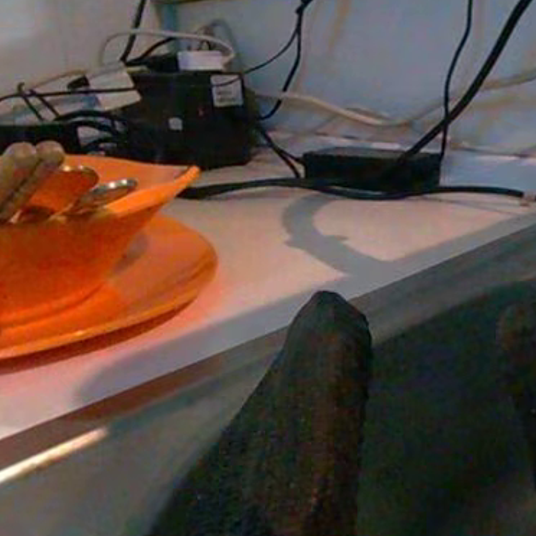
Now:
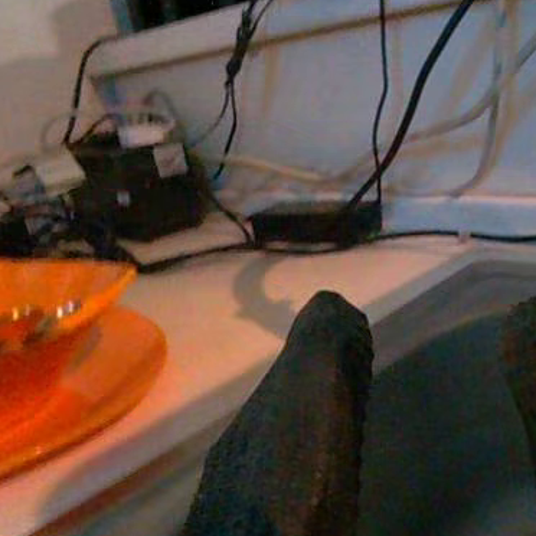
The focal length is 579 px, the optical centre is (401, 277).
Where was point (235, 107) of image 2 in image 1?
[300, 43]
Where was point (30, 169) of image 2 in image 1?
[85, 82]
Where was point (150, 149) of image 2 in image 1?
[208, 76]
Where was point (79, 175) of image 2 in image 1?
[134, 94]
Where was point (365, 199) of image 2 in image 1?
[424, 151]
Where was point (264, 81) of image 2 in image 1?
[335, 17]
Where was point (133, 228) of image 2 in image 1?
[183, 154]
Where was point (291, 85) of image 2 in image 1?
[363, 23]
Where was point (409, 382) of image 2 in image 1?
[467, 330]
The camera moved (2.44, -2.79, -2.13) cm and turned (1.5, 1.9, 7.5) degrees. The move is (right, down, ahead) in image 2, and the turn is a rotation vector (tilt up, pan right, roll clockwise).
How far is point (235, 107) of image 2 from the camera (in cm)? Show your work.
Same point in image 1: (300, 43)
Lens distortion: small
Corrected for the turn = (300, 43) rotated by (-1.5, -1.9, -7.5) degrees = (253, 75)
Parallax in y = 75 - 107 = -32 px
Pixels from centre = 75 - 277 = -202 px
Depth = (focal length × move down - pixels from centre × move ahead) / parallax = (579 × (-2.79) - (-202) × (-2.13)) / (-32) = (-1615.41 - 430.26) / (-32) = -2045.67 / (-32) = 63.9 cm
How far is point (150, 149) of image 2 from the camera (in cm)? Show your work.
Same point in image 1: (208, 76)
Lens distortion: small
Corrected for the turn = (208, 76) rotated by (-1.5, -1.9, -7.5) degrees = (164, 119)
Parallax in y = 119 - 149 = -30 px
Pixels from centre = 119 - 277 = -158 px
Depth = (focal length × move down - pixels from centre × move ahead) / parallax = (579 × (-2.79) - (-158) × (-2.13)) / (-30) = (-1615.41 - 336.54) / (-30) = -1951.95 / (-30) = 65.1 cm
